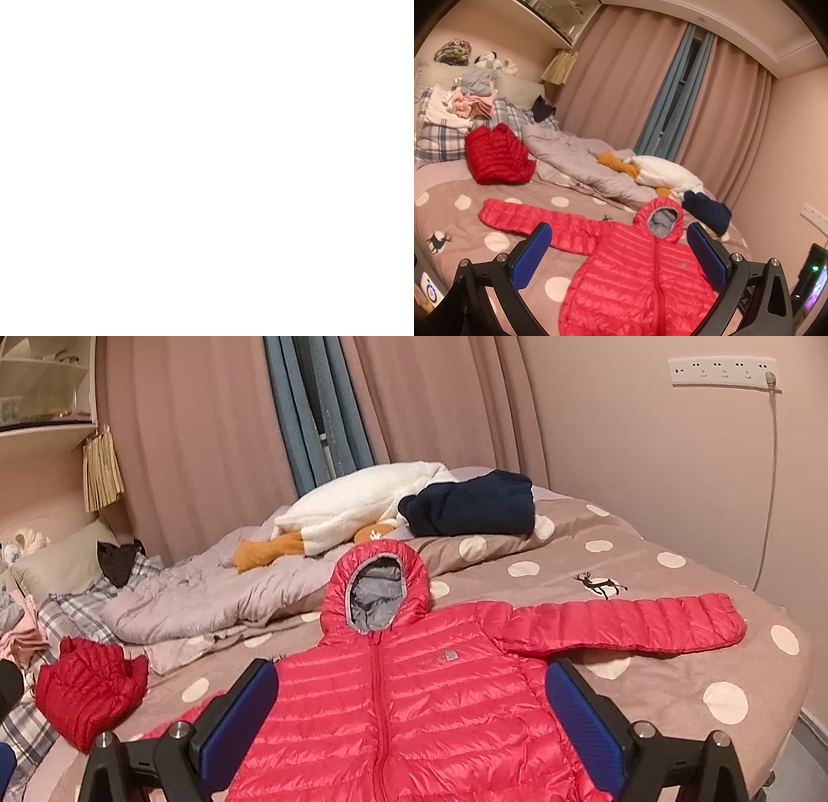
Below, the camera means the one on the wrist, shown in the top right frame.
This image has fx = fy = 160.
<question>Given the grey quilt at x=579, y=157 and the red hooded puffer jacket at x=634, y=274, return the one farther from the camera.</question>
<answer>the grey quilt</answer>
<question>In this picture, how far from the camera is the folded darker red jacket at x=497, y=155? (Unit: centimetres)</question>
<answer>about 47.4 centimetres</answer>
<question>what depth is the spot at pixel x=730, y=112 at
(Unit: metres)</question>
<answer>about 1.198 metres</answer>
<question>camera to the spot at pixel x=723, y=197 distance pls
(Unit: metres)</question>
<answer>about 1.409 metres</answer>
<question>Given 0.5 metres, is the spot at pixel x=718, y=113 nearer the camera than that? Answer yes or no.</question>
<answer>no</answer>
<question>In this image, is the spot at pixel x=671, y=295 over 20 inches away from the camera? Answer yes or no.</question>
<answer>no</answer>
